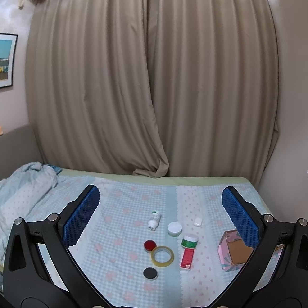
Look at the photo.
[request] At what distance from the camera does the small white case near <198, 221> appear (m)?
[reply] The camera is 0.685 meters from the small white case near <198, 221>.
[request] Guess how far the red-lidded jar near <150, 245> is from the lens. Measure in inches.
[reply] The red-lidded jar near <150, 245> sits about 21.8 inches away.
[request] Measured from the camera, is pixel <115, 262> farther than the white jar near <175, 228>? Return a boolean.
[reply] False
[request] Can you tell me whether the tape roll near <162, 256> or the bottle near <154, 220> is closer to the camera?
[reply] The closer one is the tape roll.
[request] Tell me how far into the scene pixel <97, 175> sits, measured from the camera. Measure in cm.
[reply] 109.6 centimeters or so.
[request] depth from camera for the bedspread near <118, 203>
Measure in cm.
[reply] About 82.7 centimeters.
